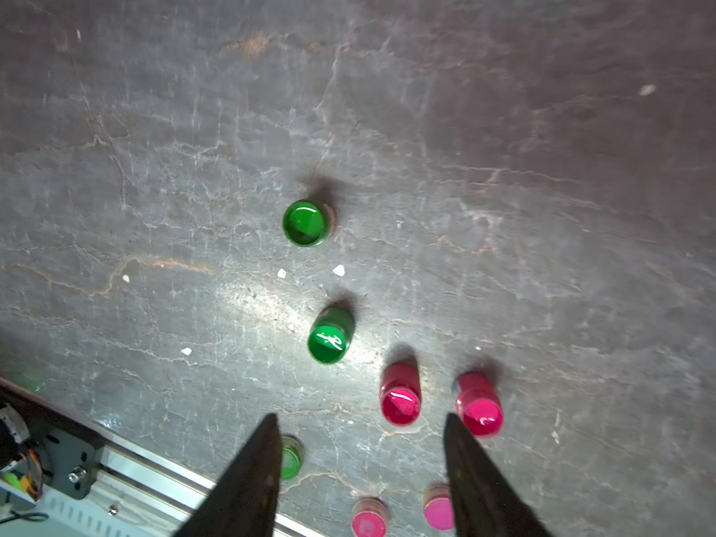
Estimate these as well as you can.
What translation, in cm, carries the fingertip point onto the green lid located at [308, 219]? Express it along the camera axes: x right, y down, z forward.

(-3.9, -7.9, 11.5)

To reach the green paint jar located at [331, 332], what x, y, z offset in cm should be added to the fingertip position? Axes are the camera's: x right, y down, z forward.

(-2.4, -0.3, 12.5)

